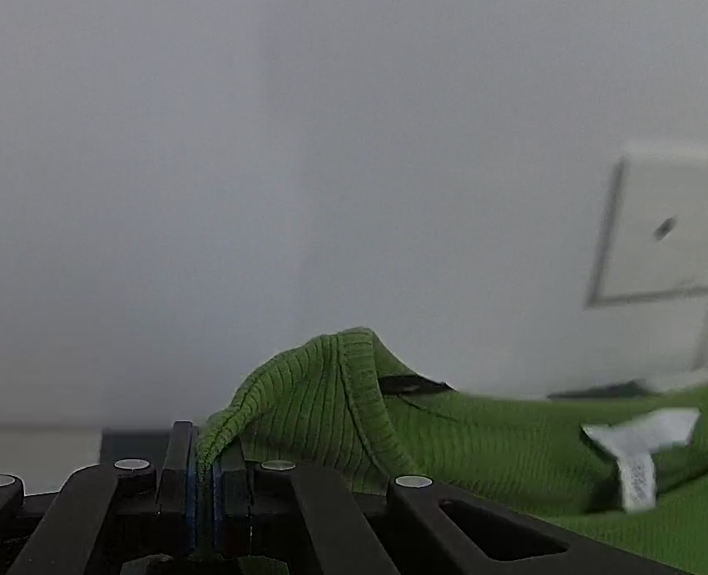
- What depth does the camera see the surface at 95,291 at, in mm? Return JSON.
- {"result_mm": 211}
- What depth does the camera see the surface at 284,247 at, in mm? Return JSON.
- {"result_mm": 223}
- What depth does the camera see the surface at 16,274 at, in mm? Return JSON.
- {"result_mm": 200}
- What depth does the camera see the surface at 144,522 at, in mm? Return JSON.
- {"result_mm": 90}
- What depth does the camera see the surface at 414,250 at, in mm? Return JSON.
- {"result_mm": 238}
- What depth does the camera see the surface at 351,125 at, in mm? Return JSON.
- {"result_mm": 207}
